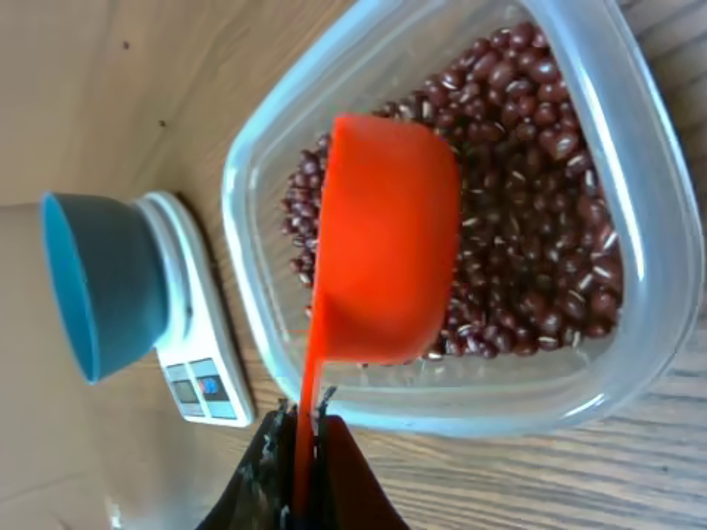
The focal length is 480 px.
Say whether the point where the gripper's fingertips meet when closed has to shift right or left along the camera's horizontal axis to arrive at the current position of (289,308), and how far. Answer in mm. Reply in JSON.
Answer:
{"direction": "left", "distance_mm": 20}

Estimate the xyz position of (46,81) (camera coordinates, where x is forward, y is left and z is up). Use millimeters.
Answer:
(578, 393, 235)

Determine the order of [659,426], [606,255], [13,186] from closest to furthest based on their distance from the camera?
[606,255] → [659,426] → [13,186]

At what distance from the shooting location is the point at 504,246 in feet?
0.485

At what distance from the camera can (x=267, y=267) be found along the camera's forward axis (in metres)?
0.204

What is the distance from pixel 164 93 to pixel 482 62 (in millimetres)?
360

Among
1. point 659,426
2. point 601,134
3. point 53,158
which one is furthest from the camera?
point 53,158

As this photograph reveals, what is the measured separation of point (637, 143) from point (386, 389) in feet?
0.361

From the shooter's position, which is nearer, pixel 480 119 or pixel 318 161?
pixel 480 119

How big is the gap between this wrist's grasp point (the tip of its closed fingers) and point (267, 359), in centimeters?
10.7

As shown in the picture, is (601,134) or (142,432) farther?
(142,432)

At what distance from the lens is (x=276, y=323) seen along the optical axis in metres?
0.202

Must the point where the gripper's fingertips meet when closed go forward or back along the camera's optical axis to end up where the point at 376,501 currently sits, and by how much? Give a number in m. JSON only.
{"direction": "back", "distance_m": 0.034}

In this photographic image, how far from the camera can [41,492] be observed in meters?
0.974

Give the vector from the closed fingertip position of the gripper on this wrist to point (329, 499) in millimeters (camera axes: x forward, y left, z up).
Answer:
(-32, -4, 4)

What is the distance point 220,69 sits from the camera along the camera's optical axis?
33.3 cm

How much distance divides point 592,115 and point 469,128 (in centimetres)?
5.7

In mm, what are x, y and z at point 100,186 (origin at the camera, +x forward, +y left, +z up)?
(638, 352, 110)

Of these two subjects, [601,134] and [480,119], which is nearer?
[601,134]

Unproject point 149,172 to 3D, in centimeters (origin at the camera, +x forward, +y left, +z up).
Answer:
(48.2, 21.3, 9.6)

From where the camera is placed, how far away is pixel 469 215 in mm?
152

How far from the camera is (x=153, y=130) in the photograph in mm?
450

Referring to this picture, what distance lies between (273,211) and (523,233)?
10.5 cm

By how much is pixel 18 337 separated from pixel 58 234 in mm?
749

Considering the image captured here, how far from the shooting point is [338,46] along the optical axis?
137mm

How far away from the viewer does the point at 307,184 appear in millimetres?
193

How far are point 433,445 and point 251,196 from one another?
15.0cm
